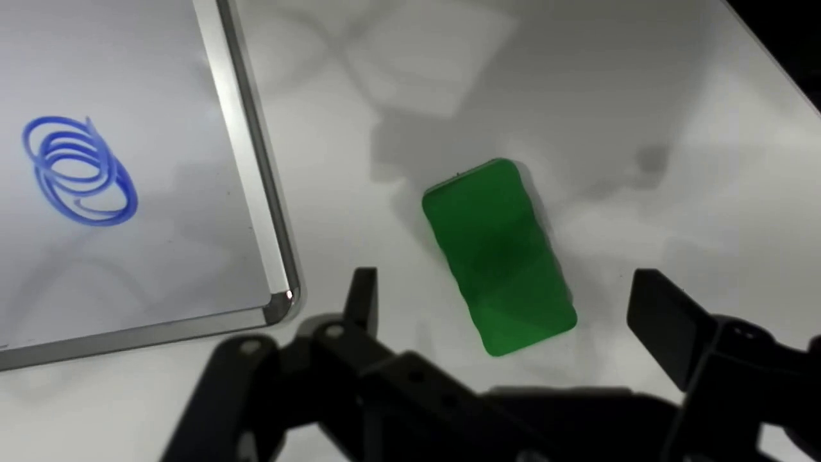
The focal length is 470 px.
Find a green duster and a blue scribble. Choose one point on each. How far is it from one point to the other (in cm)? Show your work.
Green duster: pixel (501, 257), depth ≈ 25.9 cm
Blue scribble: pixel (83, 170), depth ≈ 27.3 cm
Gap across the image ≈ 24.5 cm
Depth gap = 27.3 − 25.9 = 1.4 cm
Straight-line distance = √(gap across the image² + depth gap²) = √(24.5² + 1.4²) = 24.5 cm
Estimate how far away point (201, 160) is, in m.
0.269
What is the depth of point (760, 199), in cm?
26.1
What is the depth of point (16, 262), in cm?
28.7
